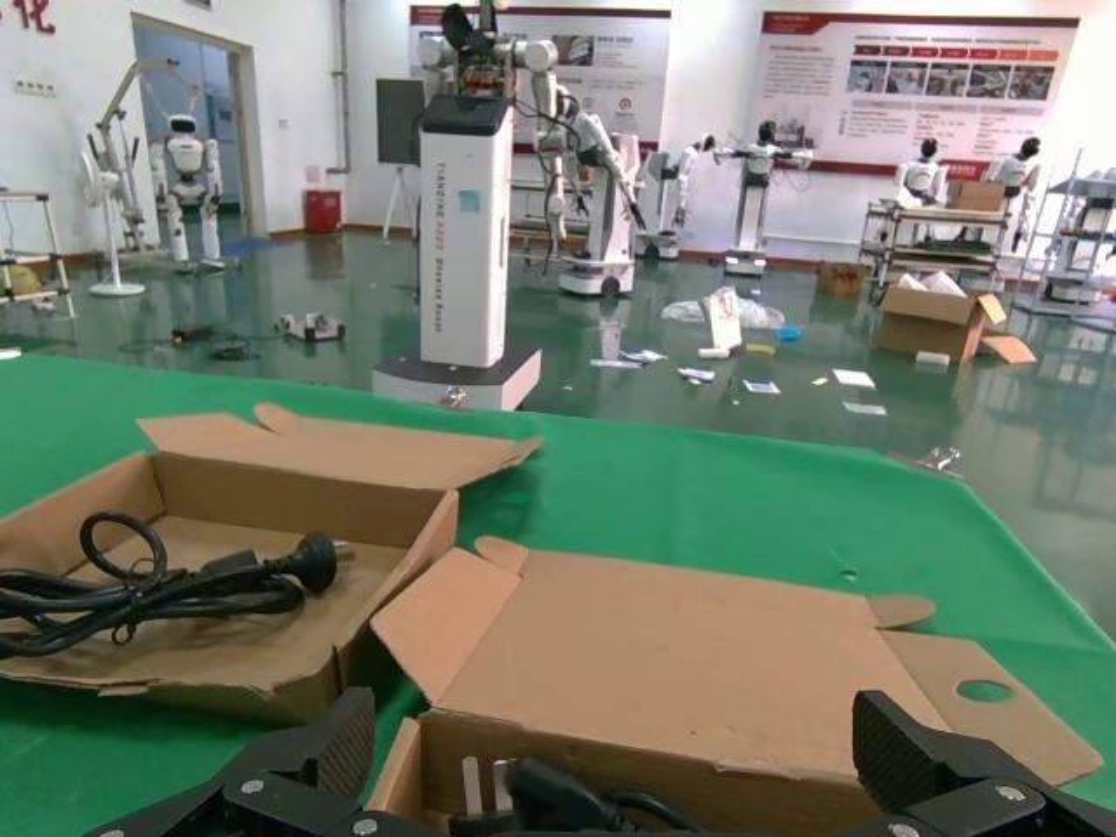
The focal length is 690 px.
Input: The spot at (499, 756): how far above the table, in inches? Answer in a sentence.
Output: Its height is 1.4 inches.
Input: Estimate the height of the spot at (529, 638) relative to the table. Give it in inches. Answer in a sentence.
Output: It's 1.2 inches up.
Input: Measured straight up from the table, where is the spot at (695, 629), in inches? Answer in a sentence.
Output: It's 1.0 inches up.
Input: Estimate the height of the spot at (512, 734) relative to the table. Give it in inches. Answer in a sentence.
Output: It's 1.8 inches up.
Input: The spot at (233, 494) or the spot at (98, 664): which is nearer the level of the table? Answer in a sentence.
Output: The spot at (98, 664) is lower.
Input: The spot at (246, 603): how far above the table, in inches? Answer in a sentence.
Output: Its height is 0.7 inches.
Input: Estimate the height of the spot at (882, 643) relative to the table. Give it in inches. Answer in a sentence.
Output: It's 0.9 inches up.
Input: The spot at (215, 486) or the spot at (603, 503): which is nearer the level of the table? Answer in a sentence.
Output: It's the spot at (603, 503).
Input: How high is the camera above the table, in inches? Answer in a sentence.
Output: It's 10.4 inches up.
